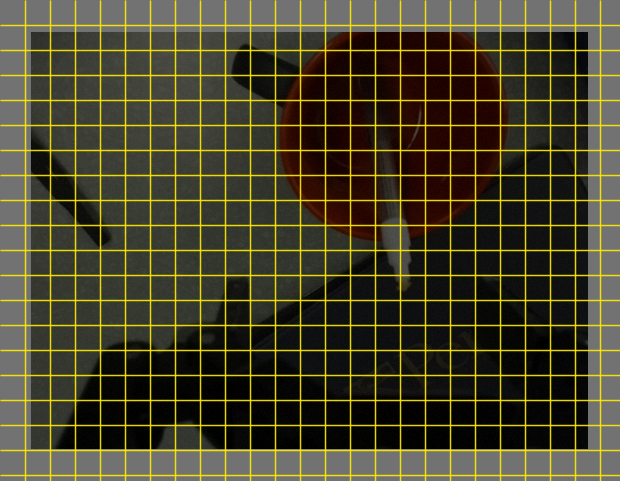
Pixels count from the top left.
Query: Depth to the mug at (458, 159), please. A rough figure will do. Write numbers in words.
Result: Twenty-one centimetres.
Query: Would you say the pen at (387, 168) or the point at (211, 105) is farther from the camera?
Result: The point at (211, 105).
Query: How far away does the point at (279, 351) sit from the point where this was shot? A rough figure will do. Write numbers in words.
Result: Twenty-eight centimetres.
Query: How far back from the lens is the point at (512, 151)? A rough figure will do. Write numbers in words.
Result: Twenty-six centimetres.
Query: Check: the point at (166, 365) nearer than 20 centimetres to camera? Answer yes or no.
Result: Yes.
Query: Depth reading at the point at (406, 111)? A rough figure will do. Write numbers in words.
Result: Twenty-four centimetres.
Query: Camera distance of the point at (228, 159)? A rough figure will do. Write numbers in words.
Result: Twenty-six centimetres.
